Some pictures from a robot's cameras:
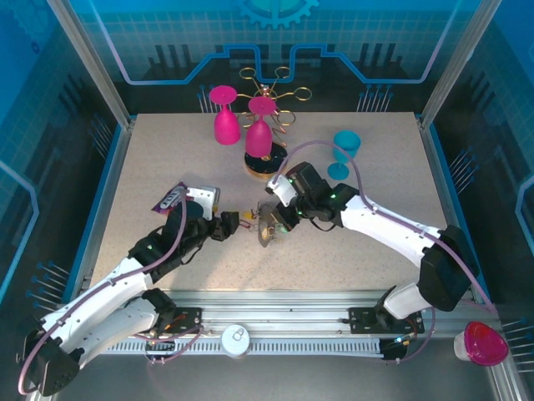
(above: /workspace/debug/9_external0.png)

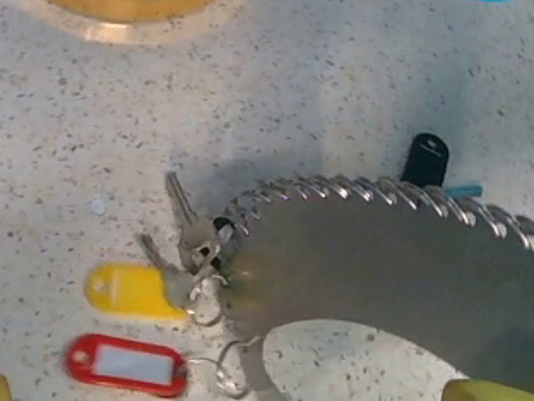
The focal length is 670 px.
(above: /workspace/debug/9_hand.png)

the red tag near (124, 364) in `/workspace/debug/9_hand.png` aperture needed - 2 cm
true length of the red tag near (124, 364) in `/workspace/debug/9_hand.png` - 5 cm
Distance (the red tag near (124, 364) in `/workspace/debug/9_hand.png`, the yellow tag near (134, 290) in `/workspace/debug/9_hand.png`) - 3 cm
